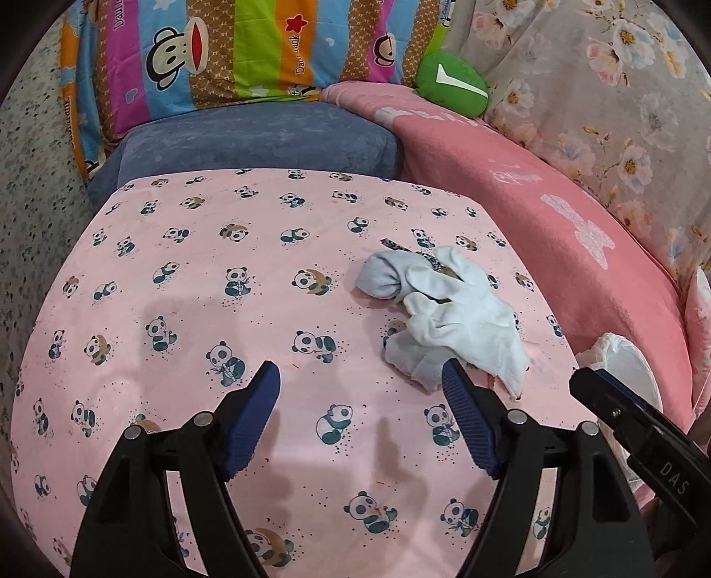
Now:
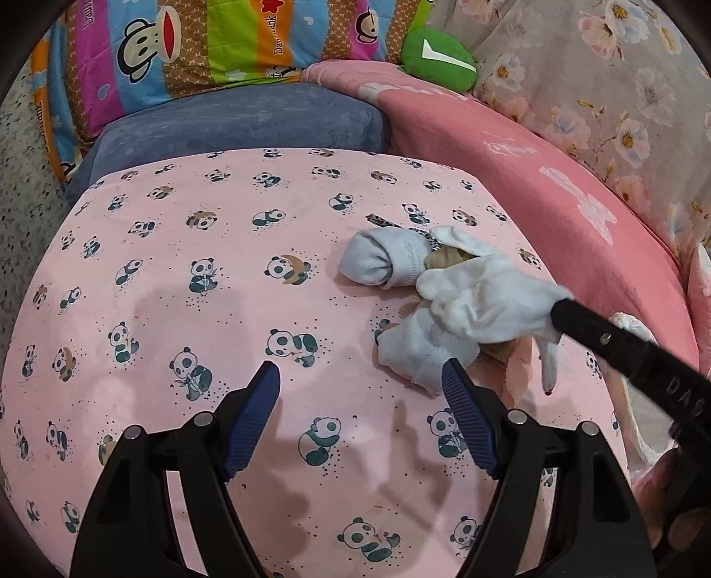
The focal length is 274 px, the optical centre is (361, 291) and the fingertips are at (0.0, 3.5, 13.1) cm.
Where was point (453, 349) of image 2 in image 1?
[448, 353]
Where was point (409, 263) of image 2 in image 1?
[414, 282]
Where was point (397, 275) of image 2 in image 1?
[404, 291]
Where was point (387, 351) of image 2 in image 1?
[393, 353]
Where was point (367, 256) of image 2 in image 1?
[380, 274]
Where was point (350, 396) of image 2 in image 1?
[361, 388]
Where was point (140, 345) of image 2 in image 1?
[178, 337]
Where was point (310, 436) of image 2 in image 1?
[327, 419]
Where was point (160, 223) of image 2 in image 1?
[194, 231]
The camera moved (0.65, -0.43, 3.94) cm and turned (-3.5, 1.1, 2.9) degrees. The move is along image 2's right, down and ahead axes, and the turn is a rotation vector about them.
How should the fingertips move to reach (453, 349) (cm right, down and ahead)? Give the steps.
Same point in image 1: (448, 353)
Lens distortion: small
Without the rotation = (448, 353) rotated by (3.5, -1.1, -2.9) degrees = (444, 331)
Parallax in y = 331 - 349 = -18 px
Pixels from centre = 331 - 291 = 40 px
Depth = (focal length * move down - pixels from centre * move ahead) / parallax = (274 * (-0.43) - 40 * 3.94) / (-18) = (-117.82 - 157.6) / (-18) = -275.42 / (-18) = 15.3 cm
Right of the camera ~ 5.4 cm
Down from the camera ~ 3.4 cm
Offset = (right, down, depth) - fingertips = (5.4, 3.4, 15.3) - (0.0, 3.5, 13.1) = (5.4, -0.1, 2.2) cm
Between the fingers? no
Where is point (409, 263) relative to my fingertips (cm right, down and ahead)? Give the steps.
Same point in image 1: (414, 282)
Lens distortion: small
Without the rotation = (414, 282) rotated by (3.5, -1.1, -2.9) degrees = (408, 263)
Parallax in x = 408 - 409 = -1 px, too small to triangulate
Depth by eye ~ 18.8 cm
Right of the camera = (x - centre x) * depth / focal length = (409 - 361) * 18.8 / 274 = 3.3 cm
Down from the camera = (y - centre y) * depth / focal length = (263 - 291) * 18.8 / 274 = -1.9 cm
Offset = (right, down, depth) - fingertips = (3.3, -1.9, 18.8) - (0.0, 3.5, 13.1) = (3.3, -5.4, 5.7) cm
Between the fingers? no
